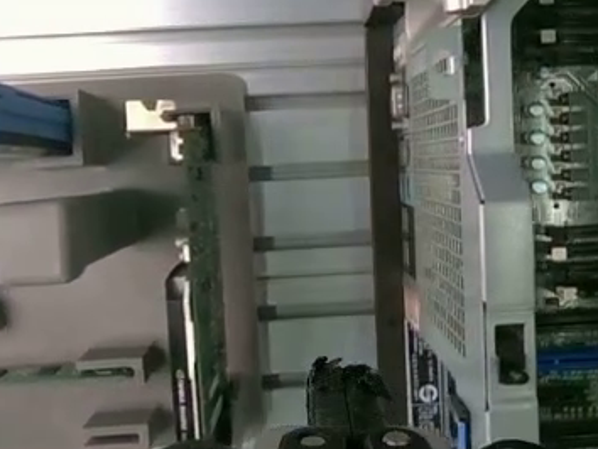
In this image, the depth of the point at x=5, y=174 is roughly 14.5 inches.
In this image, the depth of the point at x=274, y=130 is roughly 14.8 inches.
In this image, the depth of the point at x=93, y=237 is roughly 11.0 inches.
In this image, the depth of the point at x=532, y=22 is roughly 13.5 inches.
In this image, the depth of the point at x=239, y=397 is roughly 14.4 inches.
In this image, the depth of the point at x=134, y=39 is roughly 14.6 inches.
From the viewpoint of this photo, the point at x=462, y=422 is 9.5 inches away.
